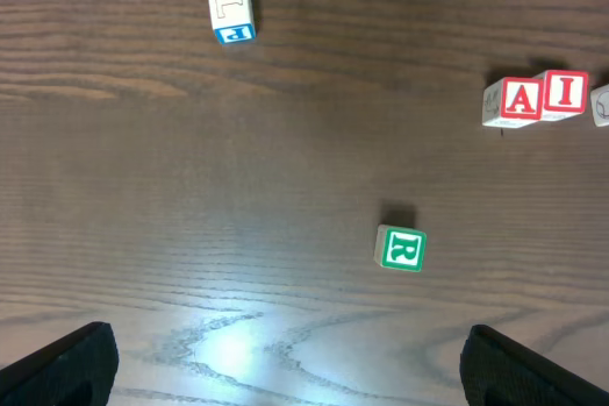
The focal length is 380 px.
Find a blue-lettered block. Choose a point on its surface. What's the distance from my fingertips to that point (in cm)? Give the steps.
Where the fingertips would meet: pixel (281, 344), depth ≈ 9.5 cm
Blue-lettered block: pixel (229, 22), depth ≈ 28.0 cm
Ahead = object depth - fingertip depth = 28.0 - 9.5 = 18.5 cm
Right of the fingertips ≈ -4.1 cm
Down from the fingertips ≈ -17.3 cm
Total distance = sqrt(ahead^2 + right^2 + down^2) = sqrt(18.5^2 + (-4.1)^2 + (-17.3)^2) = 25.7 cm
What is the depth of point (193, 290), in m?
0.32
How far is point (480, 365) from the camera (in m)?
0.09
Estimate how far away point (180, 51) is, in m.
0.31
